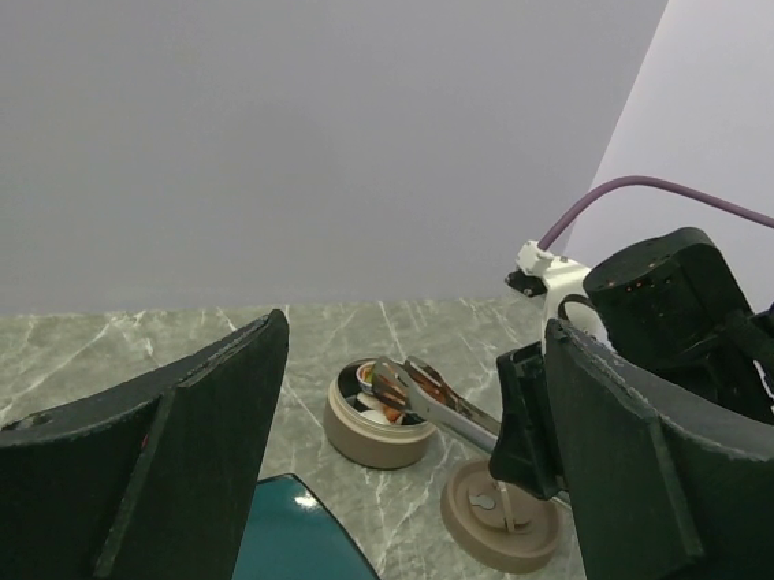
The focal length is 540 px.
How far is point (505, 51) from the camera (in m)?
0.741
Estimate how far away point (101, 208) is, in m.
0.565
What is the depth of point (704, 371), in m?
0.279
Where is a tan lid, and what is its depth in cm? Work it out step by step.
Pixel: (509, 528)
Endpoints: (444, 487), (552, 555)
Size in pixels = √((552 − 444)² + (555 − 487)²) = 128 px
True size ≈ 11.0 cm
Distance = focal length × true size / size in pixels = 540 × 11.0 / 128 = 46.4 cm
